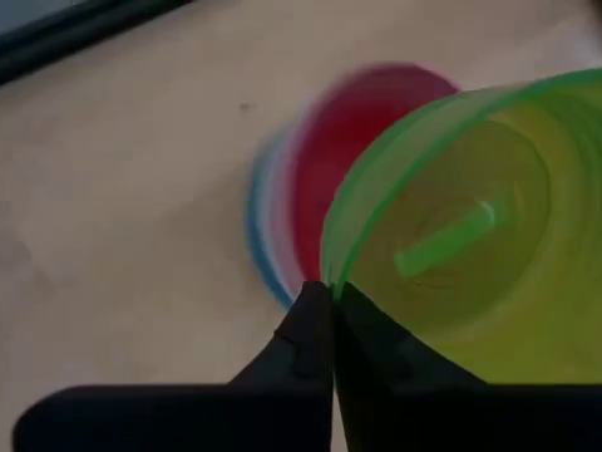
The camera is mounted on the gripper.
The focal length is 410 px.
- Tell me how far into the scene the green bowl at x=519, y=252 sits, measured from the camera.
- 15.3 cm.
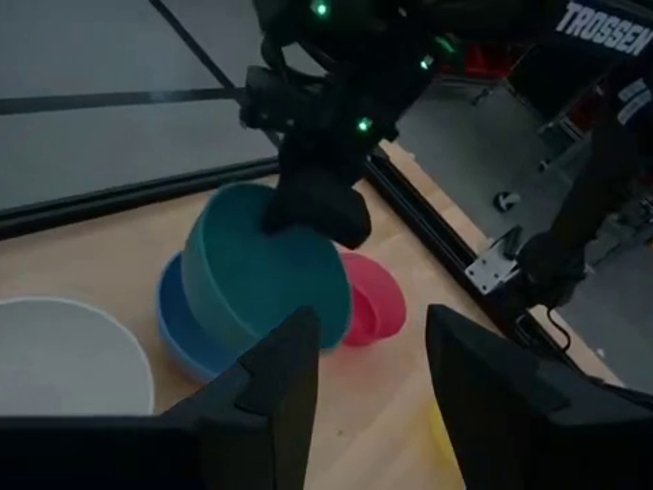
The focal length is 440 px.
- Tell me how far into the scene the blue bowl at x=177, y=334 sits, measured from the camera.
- 36.0 cm.
